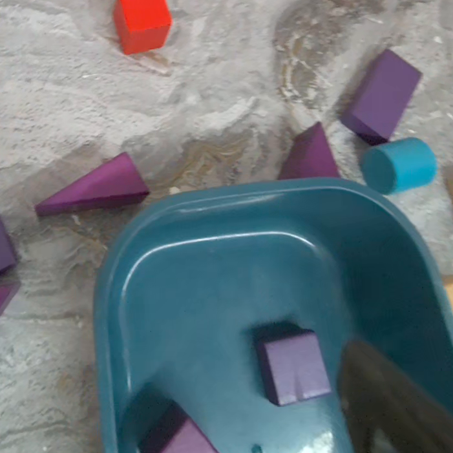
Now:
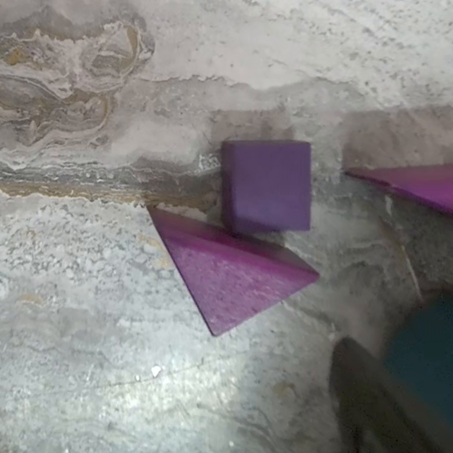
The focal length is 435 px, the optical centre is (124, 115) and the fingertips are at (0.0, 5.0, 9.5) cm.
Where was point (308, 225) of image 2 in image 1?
[20, 259]
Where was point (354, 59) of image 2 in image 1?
[15, 148]
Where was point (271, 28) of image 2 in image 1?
out of view
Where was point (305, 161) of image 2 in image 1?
out of view
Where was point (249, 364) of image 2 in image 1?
[32, 378]
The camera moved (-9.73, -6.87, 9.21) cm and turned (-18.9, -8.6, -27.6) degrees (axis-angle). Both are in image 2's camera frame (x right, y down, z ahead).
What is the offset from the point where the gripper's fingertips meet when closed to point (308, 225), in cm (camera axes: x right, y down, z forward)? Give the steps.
Match in image 1: (20, 259)
Lens distortion: small
Corrected for the turn = (20, 259) rotated by (18.9, 8.6, 27.6) degrees = (70, 69)
Disparity in x = 70 − 308 = -238 px
Pixels from centre = 70 − 124 = -54 px
Depth = (focal length × move right − pixels from centre × move ahead) ÷ disparity = (435 × (-9.73) − (-54) × 9.21) ÷ (-238) = (-4232.55 − (-497.34)) ÷ (-238) = -3735.21 ÷ (-238) = 15.7 cm
Right of the camera ≈ 6.7 cm
Down from the camera ≈ 3.7 cm
From the fingertips = (right, down, depth) − fingertips = (6.7, 3.7, 15.7) − (0.0, 5.0, 9.5) = (6.7, -1.3, 6.2) cm
Between the fingers? no
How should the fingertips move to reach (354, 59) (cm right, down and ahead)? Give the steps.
Match in image 1: (15, 148)
Lens distortion: small
Corrected for the turn = (15, 148) rotated by (18.9, 8.6, 27.6) degrees = (109, -32)
Disparity in x = 109 − 354 = -245 px
Pixels from centre = 109 − 124 = -15 px
Depth = (focal length × move right − pixels from centre × move ahead) ÷ disparity = (435 × (-9.73) − (-15) × 9.21) ÷ (-245) = (-4232.55 − (-138.15)) ÷ (-245) = -4094.4 ÷ (-245) = 16.7 cm
Right of the camera ≈ 8.9 cm
Down from the camera ≈ -2.0 cm
From the fingertips = (right, down, depth) − fingertips = (8.9, -2.0, 16.7) − (0.0, 5.0, 9.5) = (8.9, -7.0, 7.2) cm
Between the fingers? no
